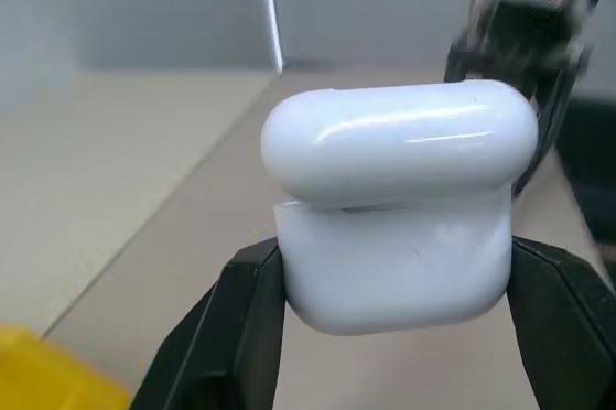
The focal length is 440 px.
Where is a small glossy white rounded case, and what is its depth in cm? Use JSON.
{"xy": [398, 175], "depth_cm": 7.8}
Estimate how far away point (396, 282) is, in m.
0.088
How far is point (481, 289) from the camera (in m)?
0.089
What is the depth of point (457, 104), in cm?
7.8
